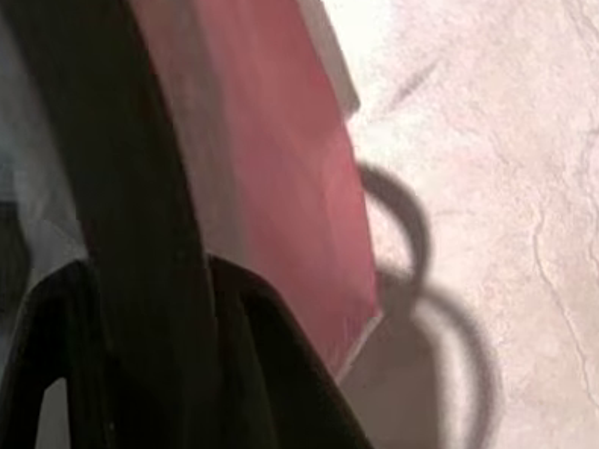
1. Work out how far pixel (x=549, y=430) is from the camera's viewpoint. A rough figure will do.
around 44 cm
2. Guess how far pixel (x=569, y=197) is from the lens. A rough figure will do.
around 41 cm
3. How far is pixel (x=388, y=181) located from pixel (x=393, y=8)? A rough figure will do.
around 6 cm
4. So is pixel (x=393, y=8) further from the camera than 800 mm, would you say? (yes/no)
no
